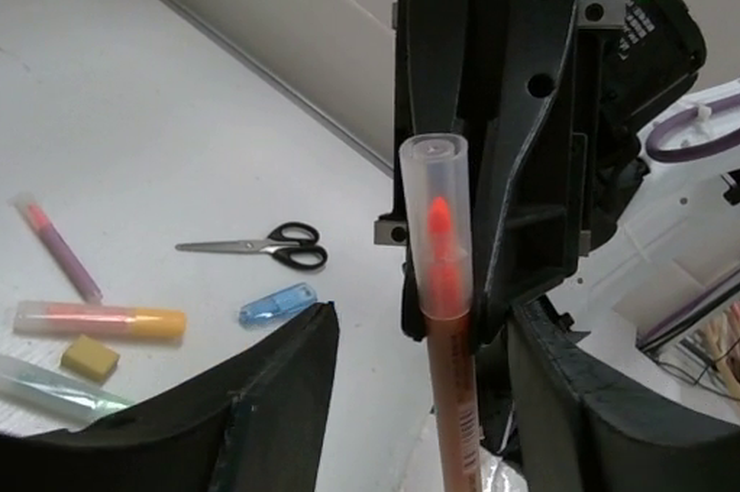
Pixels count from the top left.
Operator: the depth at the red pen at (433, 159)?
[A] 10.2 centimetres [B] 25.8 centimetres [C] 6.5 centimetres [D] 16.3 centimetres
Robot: A
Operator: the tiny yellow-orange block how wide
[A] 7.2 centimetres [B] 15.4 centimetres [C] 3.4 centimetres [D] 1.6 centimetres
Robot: C
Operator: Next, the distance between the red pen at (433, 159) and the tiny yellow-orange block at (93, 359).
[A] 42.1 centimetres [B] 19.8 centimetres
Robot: A
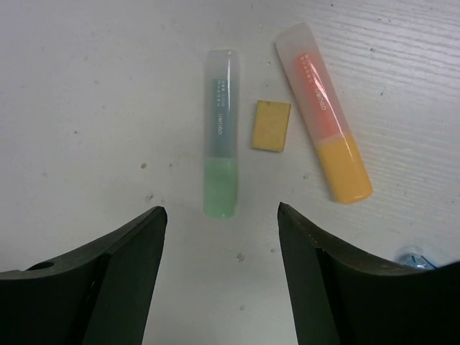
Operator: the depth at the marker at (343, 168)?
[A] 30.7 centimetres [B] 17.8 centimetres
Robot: B
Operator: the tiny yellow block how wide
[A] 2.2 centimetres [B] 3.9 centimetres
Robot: A
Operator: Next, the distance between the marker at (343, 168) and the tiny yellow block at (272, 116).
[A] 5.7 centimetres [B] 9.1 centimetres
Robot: A
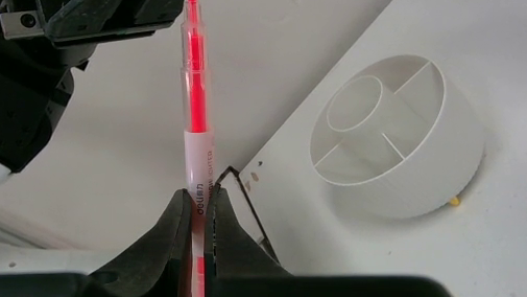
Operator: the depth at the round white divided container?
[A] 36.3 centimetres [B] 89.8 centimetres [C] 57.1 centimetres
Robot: A
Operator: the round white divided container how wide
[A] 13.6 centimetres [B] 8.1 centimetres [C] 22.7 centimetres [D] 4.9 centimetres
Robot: A
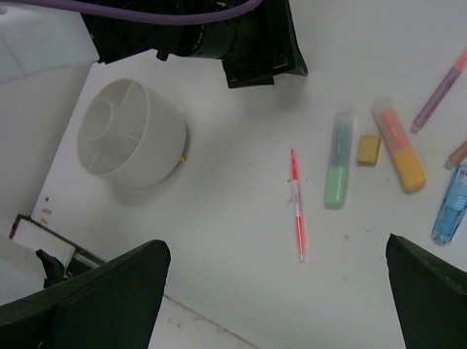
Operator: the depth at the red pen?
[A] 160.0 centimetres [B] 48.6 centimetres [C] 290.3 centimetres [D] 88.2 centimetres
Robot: B
